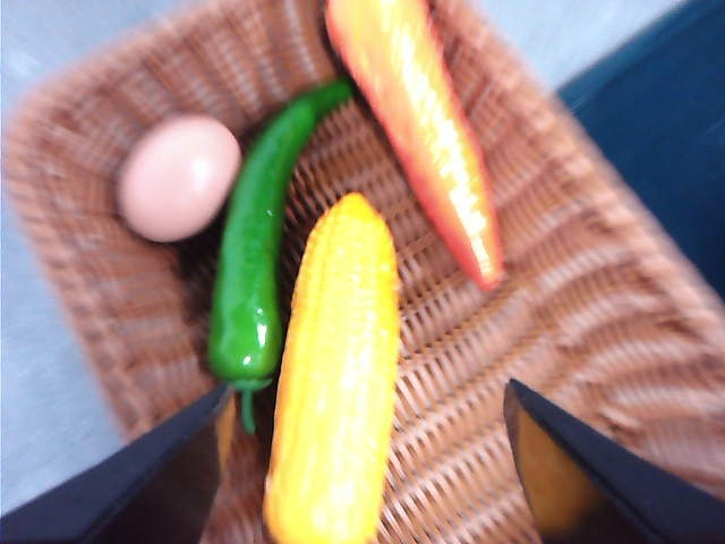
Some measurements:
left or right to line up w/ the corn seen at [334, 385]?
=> left
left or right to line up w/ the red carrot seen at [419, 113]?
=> right
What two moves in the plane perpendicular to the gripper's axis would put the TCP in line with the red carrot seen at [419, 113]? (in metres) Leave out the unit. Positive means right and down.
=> (0.019, -0.058)
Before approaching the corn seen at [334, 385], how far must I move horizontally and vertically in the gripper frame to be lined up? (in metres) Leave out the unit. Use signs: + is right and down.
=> (-0.014, 0.031)
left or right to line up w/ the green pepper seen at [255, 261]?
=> left
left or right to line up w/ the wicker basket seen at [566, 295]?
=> right
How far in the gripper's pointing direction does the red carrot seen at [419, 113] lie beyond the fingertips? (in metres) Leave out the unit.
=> 0.116
